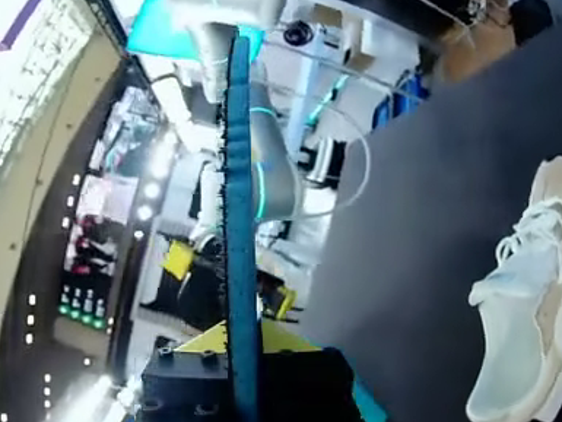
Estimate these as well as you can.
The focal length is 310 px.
Q1. What distance separates point (130, 304) from point (70, 231)? In feet, please. A rough figure will do.
A1. Around 7 ft.

Q2. Taking depth into account, what's the distance between point (12, 120) and point (83, 362)? In feet, please. A rough figure will do.
A2. Roughly 18 ft.

Q3. Determine whether point (70, 231) is positioned farther from the camera than point (12, 120).
A3. Yes.

Q4. Assess if point (491, 89) is at a larger distance from the camera than point (83, 362).
A4. No.

Q5. Distance of point (62, 384) from the lens? In feet, please. A rough figure will do.
A5. Roughly 17 ft.

Q6. how far away is point (156, 83) from the camera in this shot
In feet, please. A rough figure will do.
A6. The depth is 17 ft.

Q7. Please tell me the depth of point (130, 304) as seen from the camera. In feet, please. A rough figure will do.
A7. Its depth is about 19 ft.

